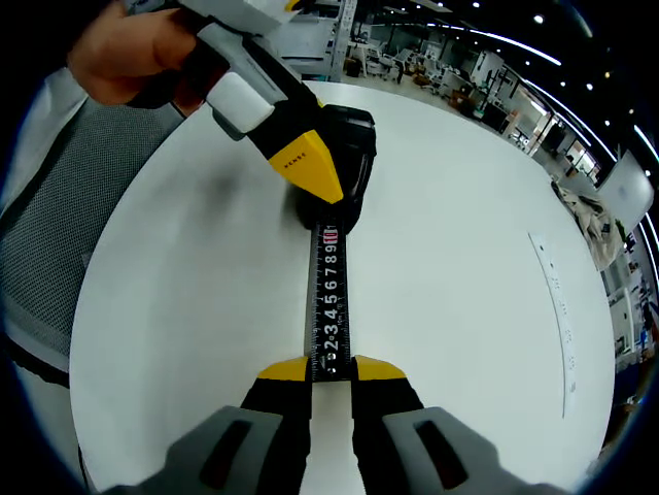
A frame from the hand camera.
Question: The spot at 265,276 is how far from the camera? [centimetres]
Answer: 15.0 cm

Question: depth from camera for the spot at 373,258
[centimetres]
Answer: 17.1 cm

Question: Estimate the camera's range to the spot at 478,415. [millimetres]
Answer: 110 mm

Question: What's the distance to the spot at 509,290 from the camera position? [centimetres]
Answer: 17.7 cm

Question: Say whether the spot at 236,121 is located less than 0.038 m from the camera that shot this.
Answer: no

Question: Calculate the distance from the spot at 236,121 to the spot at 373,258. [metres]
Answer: 0.136 m

